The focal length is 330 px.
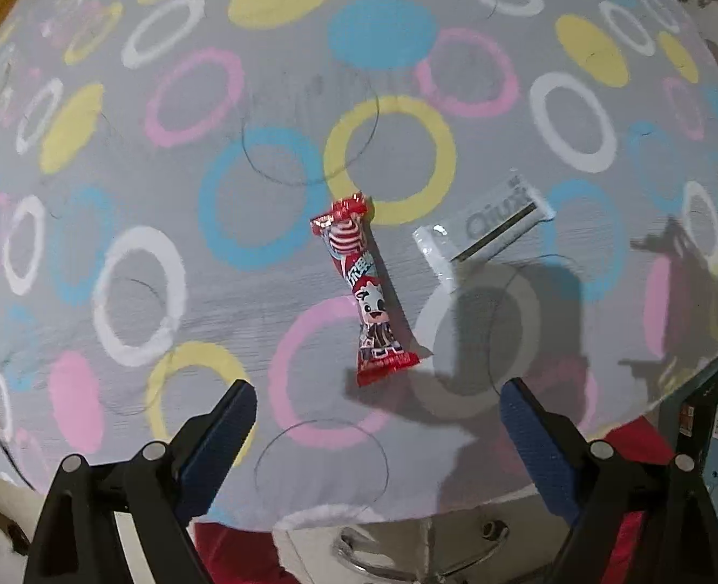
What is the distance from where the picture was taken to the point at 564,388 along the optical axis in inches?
8.94

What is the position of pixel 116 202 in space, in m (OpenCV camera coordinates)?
(-0.216, -0.078, 0.228)

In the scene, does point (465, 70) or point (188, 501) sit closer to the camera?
point (188, 501)

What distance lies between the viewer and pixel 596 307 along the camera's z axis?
228 millimetres

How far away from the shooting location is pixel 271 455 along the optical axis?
0.225 metres

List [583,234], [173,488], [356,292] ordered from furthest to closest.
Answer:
[583,234]
[356,292]
[173,488]

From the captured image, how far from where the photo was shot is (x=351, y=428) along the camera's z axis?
226 millimetres

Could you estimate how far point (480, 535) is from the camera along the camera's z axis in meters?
0.671

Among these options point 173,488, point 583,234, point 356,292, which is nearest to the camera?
point 173,488

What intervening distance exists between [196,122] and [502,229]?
264 mm

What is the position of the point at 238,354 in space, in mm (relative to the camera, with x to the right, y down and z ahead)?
(-87, 45, 226)

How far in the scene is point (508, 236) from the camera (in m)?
0.228

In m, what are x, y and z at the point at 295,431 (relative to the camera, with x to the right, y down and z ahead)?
(-0.047, 0.102, 0.225)

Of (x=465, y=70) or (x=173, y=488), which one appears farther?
(x=465, y=70)

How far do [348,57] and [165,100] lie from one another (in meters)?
0.171

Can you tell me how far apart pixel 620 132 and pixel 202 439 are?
0.402m

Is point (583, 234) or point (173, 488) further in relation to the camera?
point (583, 234)

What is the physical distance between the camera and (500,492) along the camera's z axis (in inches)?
9.19

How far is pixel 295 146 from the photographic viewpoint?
0.753 feet

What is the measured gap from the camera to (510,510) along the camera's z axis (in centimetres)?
67.5

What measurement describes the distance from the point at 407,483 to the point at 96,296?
309 mm

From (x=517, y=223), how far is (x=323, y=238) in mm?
145

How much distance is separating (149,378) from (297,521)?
0.172 m
